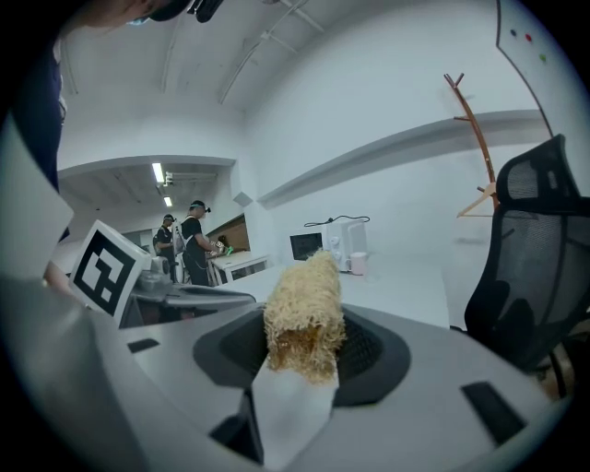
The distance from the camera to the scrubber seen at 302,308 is eight centimetres.
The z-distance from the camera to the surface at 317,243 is seventy-four centimetres.
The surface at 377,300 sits thirty-seven centimetres from the camera.
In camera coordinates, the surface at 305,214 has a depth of one hundred forty-one centimetres.
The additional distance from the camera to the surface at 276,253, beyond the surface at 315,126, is ninety-one centimetres.
